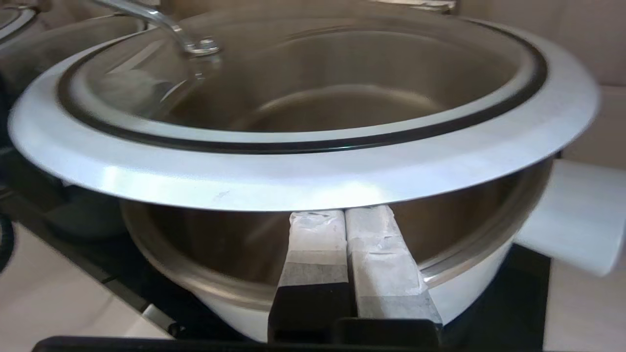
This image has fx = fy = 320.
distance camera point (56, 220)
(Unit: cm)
39.0 cm
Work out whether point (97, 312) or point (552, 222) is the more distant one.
point (97, 312)
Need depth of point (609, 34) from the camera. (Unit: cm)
31.0 cm
